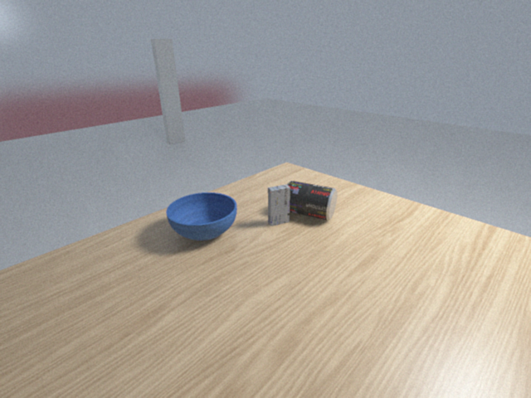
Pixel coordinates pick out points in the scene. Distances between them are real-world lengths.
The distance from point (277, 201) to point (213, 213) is 15cm.
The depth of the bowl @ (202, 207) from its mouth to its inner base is 5cm.
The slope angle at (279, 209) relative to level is 90°.
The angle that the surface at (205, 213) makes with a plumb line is 46°.
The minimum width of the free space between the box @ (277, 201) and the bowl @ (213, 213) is 7cm.
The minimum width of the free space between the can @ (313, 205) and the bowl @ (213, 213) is 11cm.
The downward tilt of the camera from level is 27°.
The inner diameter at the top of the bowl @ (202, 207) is 14cm.
